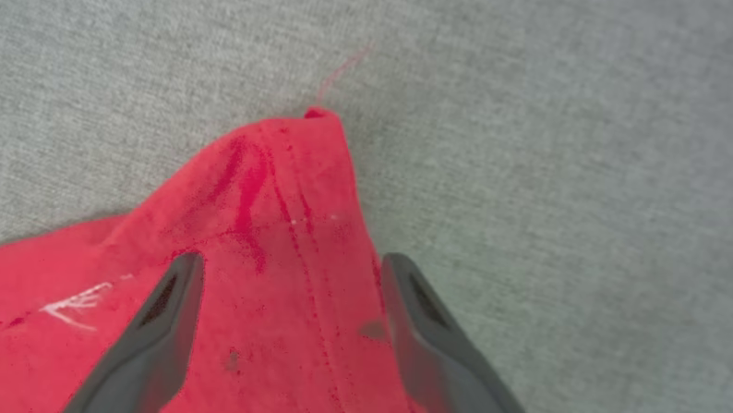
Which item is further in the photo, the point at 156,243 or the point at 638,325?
the point at 638,325

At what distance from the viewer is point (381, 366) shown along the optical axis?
0.127 metres

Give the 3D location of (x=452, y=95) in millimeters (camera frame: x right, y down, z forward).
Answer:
(22, -29, 128)

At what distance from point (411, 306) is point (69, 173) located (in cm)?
9.6

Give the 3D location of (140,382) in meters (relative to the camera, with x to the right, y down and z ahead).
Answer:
(-0.037, 0.029, 0.066)

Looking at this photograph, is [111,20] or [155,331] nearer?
[155,331]

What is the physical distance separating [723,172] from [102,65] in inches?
6.92

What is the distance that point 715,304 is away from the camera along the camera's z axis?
14.8cm

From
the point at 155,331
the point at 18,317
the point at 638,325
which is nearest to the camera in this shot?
the point at 155,331

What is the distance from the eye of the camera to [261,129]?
0.378 ft

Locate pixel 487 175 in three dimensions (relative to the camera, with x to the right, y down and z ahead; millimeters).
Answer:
(32, -8, 131)

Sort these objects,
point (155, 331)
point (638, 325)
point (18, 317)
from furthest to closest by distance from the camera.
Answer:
point (638, 325) → point (18, 317) → point (155, 331)

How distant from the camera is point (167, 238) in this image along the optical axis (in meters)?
0.114

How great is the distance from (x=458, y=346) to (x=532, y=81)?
81mm

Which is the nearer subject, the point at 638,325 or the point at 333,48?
the point at 333,48

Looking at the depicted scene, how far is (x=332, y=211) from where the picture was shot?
0.400ft

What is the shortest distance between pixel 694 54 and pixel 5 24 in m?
0.188

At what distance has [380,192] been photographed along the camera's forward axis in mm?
126

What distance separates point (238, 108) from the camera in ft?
0.385

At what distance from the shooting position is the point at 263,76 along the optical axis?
0.118 metres

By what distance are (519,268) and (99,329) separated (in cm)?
11.9

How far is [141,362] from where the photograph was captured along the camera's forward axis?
6.9 centimetres
